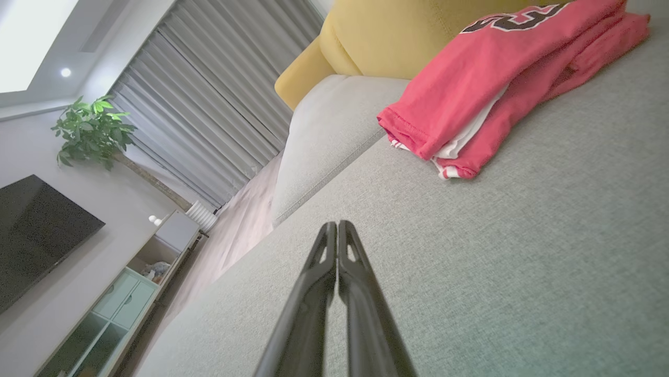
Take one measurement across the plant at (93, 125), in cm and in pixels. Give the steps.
Actual size ≈ 69.4 cm
Opposite edges: (90, 161), (97, 98)
Size in pixels = √((97 - 90)² + (161 - 98)²) = 63 px
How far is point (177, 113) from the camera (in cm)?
340.6
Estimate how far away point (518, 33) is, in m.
0.232
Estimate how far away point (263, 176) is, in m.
3.271
